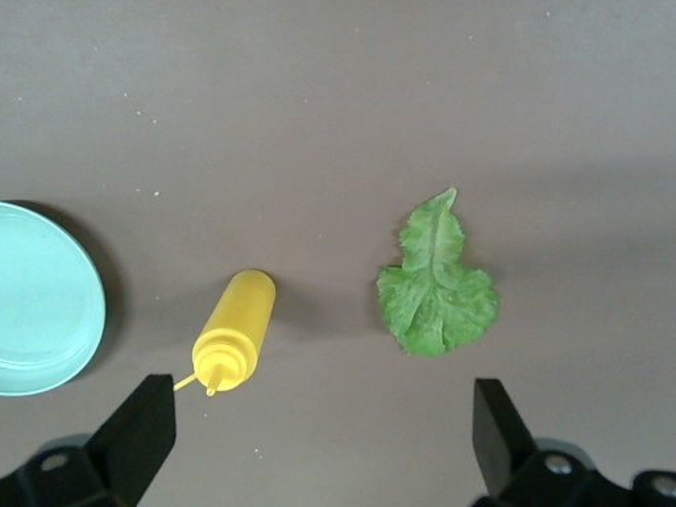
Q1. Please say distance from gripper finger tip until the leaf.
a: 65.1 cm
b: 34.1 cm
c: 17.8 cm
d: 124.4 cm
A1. b: 34.1 cm

